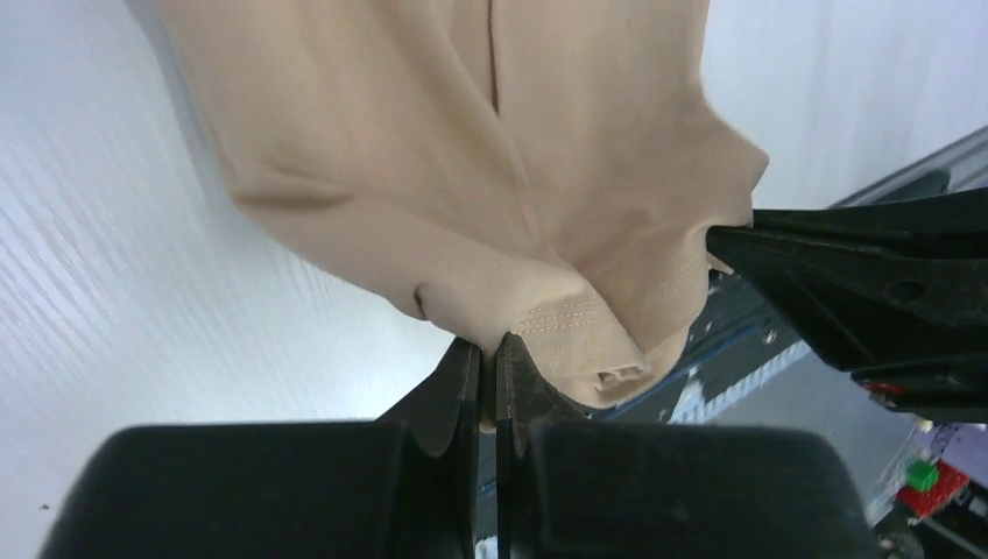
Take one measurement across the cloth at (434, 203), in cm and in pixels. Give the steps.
True size ≈ 20.0 cm
Endpoints: (235, 203), (749, 203)
Size in the image = 749 - 235 = 514 px
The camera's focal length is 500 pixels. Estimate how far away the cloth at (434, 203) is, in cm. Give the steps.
Depth = focal length × true size / size in the image = 500 × 20.0 / 514 = 19.5 cm
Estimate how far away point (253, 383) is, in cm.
20.8
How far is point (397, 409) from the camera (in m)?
0.090
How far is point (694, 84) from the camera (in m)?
0.254
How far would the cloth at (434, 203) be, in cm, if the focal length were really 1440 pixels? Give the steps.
Depth = focal length × true size / size in the image = 1440 × 20.0 / 514 = 56.0 cm
